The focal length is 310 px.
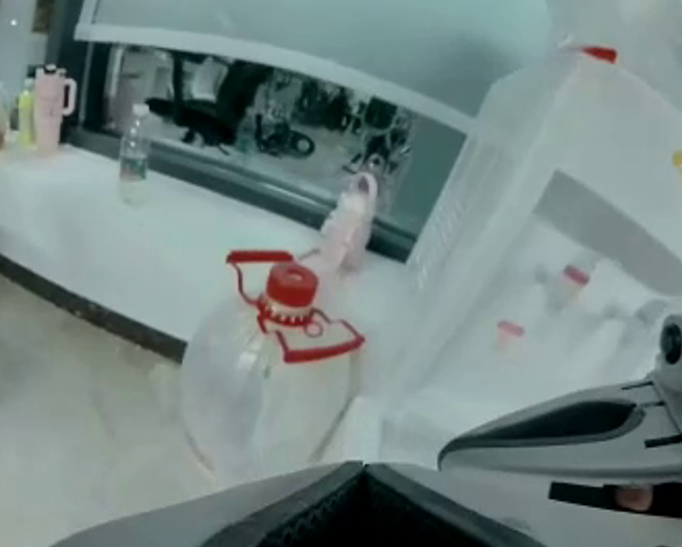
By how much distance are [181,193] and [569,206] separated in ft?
2.795

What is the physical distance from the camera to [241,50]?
740mm

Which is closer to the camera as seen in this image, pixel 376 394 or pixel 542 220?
pixel 542 220

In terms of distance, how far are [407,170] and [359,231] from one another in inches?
14.54

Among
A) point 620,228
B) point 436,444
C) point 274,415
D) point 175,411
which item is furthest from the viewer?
point 175,411

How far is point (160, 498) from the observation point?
47.3 centimetres

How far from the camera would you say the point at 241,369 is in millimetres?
333

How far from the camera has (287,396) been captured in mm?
334

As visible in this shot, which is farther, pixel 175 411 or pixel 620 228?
pixel 175 411

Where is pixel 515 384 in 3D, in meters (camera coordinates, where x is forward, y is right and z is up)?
(0.342, 0.218, -0.136)

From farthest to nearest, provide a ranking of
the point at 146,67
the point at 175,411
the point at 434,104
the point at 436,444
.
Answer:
the point at 146,67
the point at 434,104
the point at 175,411
the point at 436,444

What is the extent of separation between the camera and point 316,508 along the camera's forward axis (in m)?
0.070

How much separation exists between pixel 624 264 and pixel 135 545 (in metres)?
0.366

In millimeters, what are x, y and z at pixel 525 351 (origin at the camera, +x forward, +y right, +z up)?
(321, 215, -87)

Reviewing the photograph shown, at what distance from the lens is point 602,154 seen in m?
0.197

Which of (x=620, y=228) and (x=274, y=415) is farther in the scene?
(x=274, y=415)

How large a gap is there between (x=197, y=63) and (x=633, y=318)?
47.00 inches

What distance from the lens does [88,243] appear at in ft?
2.156

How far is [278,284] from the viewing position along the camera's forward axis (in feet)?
1.177

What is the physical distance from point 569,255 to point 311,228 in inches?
26.97

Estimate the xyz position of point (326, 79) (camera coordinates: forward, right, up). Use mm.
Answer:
(754, -40, 504)

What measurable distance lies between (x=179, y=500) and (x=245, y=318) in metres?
0.454

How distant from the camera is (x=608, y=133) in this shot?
0.190 metres
